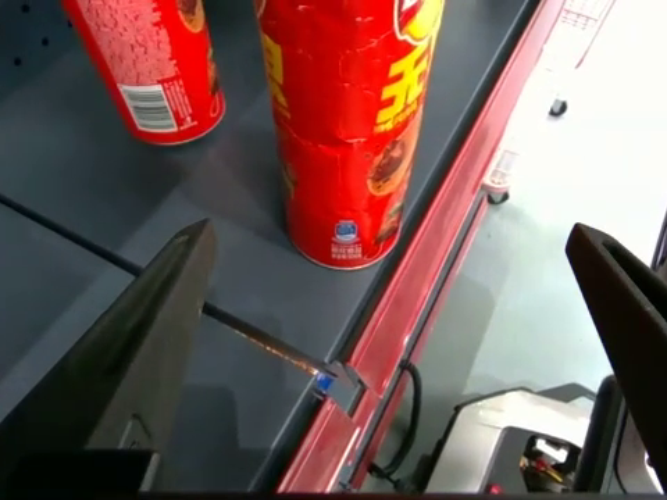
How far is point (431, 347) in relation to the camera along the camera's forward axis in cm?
116.1

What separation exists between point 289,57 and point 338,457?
0.598 feet

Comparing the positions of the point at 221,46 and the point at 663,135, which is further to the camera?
the point at 663,135

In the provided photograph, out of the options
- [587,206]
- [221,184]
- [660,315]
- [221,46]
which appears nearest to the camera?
[660,315]

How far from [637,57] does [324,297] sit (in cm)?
221.5

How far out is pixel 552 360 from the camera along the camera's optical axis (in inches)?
45.69

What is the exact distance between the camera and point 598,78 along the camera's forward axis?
69.78 inches

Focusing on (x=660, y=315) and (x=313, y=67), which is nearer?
(x=660, y=315)

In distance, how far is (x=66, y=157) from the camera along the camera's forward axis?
295 mm

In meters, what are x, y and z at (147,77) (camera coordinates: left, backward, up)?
(0.097, -0.247, 0.091)

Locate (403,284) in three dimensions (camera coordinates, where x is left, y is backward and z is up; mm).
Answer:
(-41, -260, -20)

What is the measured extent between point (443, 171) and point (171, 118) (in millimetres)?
170

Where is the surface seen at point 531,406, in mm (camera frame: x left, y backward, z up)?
(-421, -936, -333)

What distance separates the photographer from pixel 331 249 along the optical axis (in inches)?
9.53

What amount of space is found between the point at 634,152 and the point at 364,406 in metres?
1.763

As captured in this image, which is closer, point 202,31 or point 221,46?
point 202,31

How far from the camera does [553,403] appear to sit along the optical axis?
3.093 feet

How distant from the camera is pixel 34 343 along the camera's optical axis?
9.16 inches

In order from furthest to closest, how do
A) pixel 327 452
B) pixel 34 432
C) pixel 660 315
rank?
pixel 327 452 → pixel 660 315 → pixel 34 432

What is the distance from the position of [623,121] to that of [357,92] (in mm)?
1896

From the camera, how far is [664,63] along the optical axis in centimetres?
182.9

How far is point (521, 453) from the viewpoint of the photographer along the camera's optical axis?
0.882 metres

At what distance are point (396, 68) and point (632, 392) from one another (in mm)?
117
